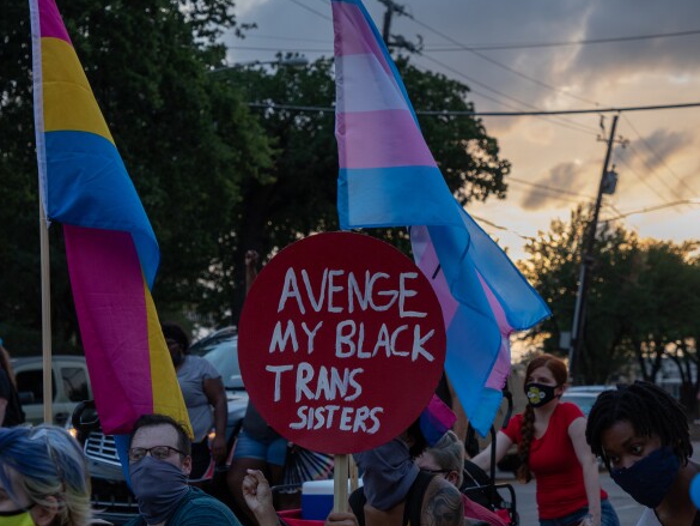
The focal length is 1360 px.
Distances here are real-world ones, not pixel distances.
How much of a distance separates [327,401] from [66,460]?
1166mm

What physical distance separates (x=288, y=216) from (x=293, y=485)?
41.2 m

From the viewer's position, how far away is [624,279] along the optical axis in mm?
59026

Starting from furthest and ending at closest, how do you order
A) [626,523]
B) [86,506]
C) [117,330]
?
[626,523], [117,330], [86,506]

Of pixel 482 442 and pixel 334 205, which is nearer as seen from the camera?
pixel 482 442

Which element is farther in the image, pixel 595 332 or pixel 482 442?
pixel 595 332

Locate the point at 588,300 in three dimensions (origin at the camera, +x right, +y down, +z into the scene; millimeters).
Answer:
(10374, 1615, 59580)

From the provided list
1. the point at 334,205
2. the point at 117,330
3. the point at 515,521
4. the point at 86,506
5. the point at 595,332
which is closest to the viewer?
the point at 86,506

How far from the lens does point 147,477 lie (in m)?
4.81

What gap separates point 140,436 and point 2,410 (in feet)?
22.5

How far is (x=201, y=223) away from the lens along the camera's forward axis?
3663 cm

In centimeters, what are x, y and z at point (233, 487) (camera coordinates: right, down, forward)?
(-87, 167, 1012)

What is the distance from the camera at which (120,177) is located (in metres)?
6.79

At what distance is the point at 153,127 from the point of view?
82.7 ft

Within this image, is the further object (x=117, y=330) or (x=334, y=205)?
(x=334, y=205)

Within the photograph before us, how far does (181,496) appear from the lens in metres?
4.81

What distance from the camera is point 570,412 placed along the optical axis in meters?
7.33

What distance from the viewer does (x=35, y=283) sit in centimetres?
4295

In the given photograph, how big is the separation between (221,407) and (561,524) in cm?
343

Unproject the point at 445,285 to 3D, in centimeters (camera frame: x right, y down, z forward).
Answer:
(47, 11, 665)

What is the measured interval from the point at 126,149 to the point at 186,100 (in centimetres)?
167

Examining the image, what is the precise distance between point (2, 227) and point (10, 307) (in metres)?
20.4

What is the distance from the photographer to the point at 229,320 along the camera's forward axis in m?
51.5
